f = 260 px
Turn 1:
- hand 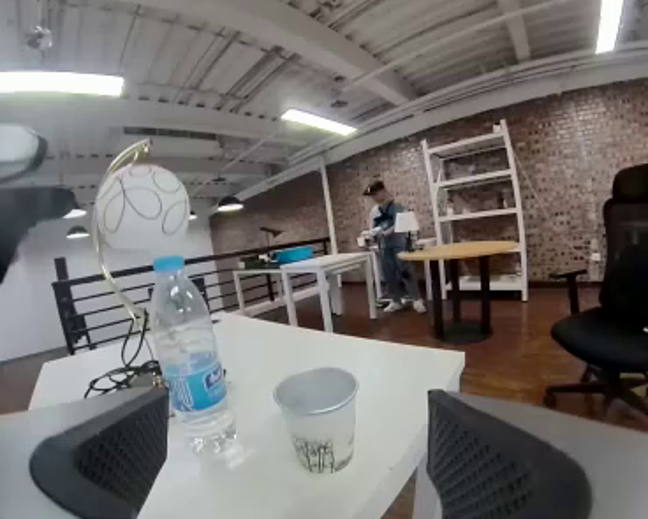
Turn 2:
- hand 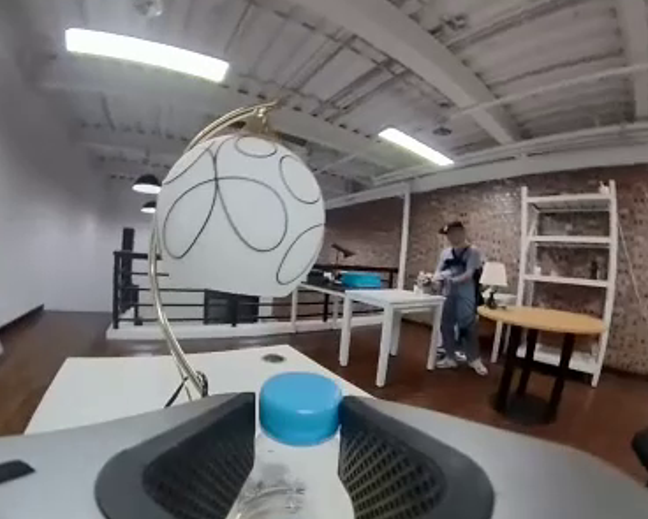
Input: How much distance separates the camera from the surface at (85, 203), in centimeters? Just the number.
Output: 356
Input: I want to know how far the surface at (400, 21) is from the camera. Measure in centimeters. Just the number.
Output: 157
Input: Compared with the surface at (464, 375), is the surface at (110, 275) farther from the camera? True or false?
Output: true
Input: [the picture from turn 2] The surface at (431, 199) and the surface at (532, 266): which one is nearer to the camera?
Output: surface at (532, 266)
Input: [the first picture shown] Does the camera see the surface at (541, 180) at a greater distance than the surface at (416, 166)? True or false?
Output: false
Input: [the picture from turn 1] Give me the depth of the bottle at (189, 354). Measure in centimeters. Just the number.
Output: 22
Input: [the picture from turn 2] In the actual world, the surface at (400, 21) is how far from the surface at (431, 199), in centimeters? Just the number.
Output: 324
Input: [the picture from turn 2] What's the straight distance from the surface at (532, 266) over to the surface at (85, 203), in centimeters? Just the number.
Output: 696
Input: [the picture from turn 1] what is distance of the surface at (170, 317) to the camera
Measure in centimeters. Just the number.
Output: 22
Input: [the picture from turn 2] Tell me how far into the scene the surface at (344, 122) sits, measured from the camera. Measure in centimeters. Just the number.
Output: 354
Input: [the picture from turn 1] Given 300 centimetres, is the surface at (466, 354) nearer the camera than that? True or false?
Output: true
